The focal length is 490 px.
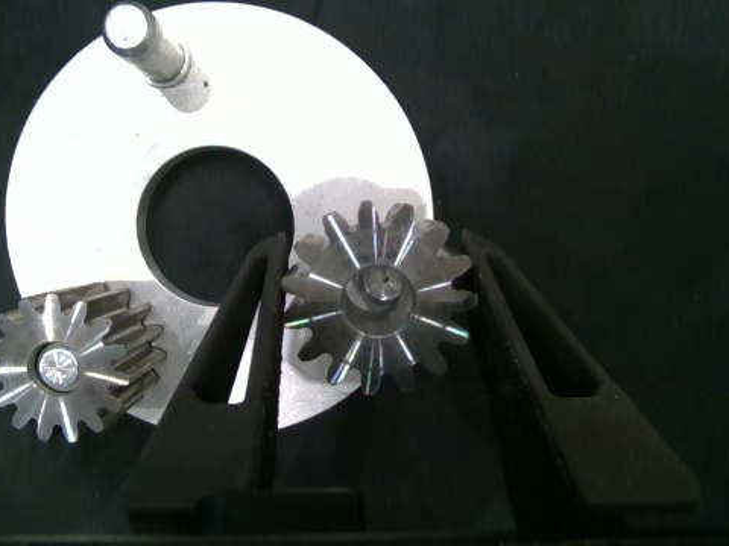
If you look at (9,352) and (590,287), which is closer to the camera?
(9,352)

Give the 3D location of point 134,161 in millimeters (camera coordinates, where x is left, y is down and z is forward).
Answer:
(74, -36, 152)

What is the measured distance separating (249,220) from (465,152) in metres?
0.073

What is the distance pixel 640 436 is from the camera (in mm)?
73

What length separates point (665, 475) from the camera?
68 millimetres

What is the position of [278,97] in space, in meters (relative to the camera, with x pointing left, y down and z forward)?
(0.027, -0.054, 0.151)

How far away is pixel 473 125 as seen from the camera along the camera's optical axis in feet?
0.523

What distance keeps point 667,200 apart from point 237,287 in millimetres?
140

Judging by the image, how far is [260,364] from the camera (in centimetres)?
8.2

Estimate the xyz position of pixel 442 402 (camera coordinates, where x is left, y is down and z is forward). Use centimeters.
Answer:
(-2.6, 4.4, 16.9)

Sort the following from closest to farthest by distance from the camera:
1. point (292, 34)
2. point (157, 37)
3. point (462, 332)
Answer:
1. point (462, 332)
2. point (157, 37)
3. point (292, 34)

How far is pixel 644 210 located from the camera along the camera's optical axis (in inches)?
6.42

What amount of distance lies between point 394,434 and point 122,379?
0.090 metres

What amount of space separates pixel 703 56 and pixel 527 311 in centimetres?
12.1

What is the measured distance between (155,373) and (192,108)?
85 millimetres

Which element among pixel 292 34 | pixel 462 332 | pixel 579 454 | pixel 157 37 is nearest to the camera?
pixel 579 454

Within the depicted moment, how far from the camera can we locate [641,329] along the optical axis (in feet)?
0.548

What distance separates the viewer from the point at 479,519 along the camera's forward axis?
0.173 meters

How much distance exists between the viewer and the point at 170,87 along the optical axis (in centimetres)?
14.9

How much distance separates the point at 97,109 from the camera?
15.0 centimetres

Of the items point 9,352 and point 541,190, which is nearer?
point 9,352

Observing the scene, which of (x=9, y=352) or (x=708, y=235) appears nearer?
(x=9, y=352)

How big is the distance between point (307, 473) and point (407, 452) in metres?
0.036
